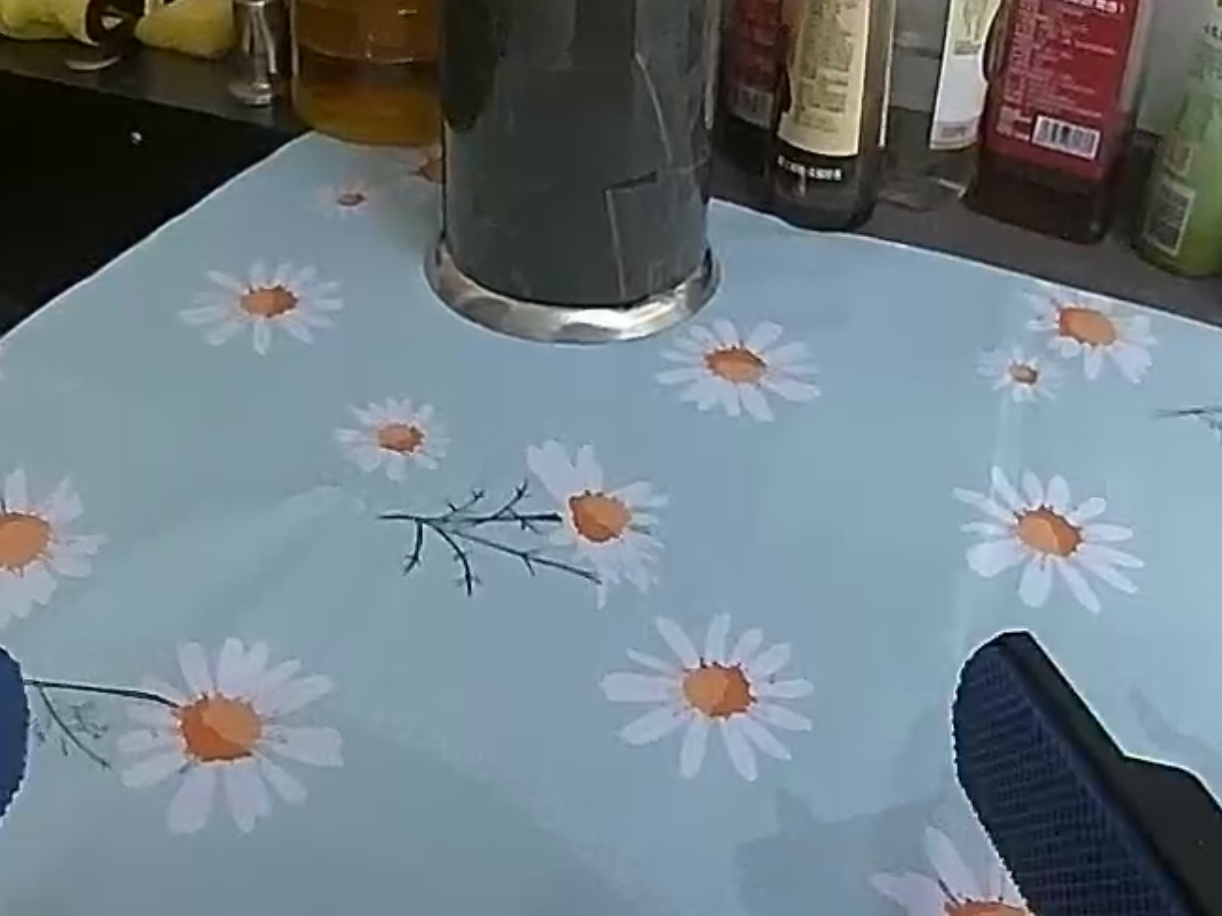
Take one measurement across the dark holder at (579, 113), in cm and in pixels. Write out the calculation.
Physical size: about 9.5 cm
Edge pixels: (441, 100), (706, 109)
Size in the image = sqrt((706 - 441)^2 + (109 - 100)^2) = 265 px
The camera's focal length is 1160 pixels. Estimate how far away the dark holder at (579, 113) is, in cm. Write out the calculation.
Distance from the camera = focal length * physical size / size in the image = 1160 * 9.5 / 265 = 41.6 cm
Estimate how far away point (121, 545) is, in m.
0.342
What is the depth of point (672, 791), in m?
0.270
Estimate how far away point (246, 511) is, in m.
0.356
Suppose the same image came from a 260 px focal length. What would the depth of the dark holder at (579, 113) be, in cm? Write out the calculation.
Distance from the camera = focal length * physical size / size in the image = 260 * 9.5 / 265 = 9.3 cm
